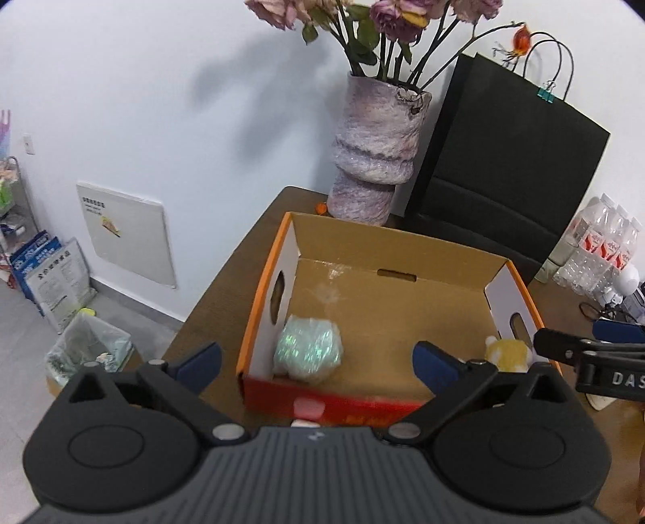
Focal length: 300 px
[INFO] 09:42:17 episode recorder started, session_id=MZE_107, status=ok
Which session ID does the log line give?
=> The session ID is MZE_107.
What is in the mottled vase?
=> Flowers
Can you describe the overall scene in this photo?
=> An open cardboard box holding a shiny wrapped item and a small yellow plush sits on a brown table, with a black gripper in the foreground. Behind it are a vase of flowers, a large black bag and some clear plastic bottles against a white wall. A lined waste bin and some printed papers are on the floor to the left.
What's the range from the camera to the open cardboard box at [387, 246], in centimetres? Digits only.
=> 38.5
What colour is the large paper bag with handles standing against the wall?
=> Black
